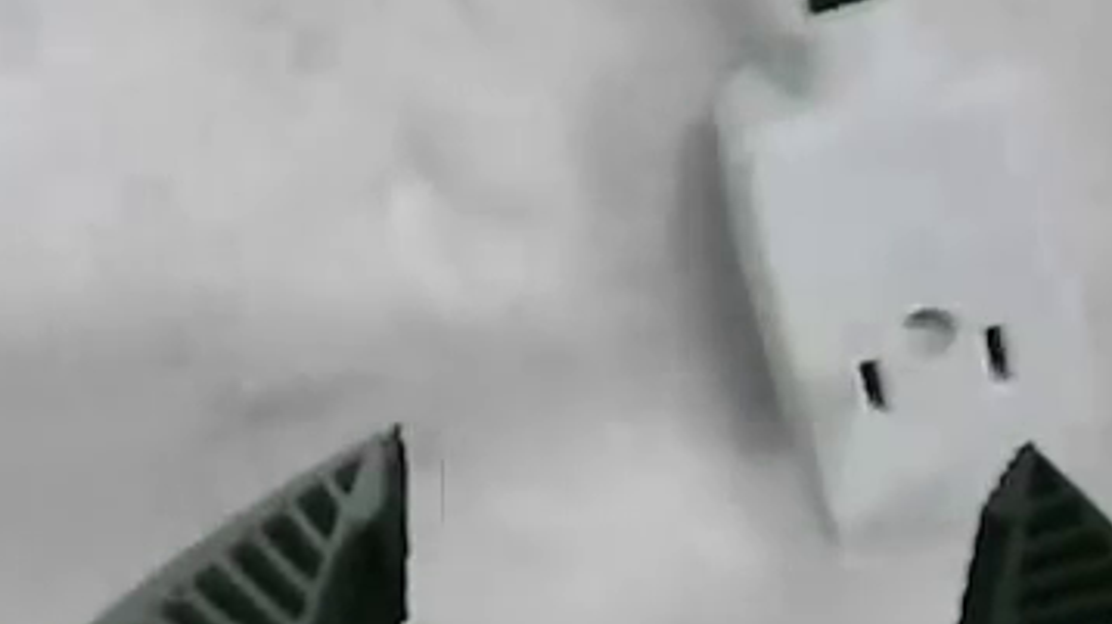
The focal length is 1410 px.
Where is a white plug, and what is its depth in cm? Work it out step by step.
Position in the image: (896, 231)
Edges: (754, 296), (1051, 230)
Size in pixels = sqrt((1051 - 754)^2 + (296 - 230)^2) = 304 px
True size ≈ 3.0 cm
Depth = focal length * true size / size in pixels = 1410 * 3.0 / 304 = 13.9 cm
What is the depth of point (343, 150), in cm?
14.1
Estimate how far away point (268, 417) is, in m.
0.155
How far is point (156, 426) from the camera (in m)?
0.155
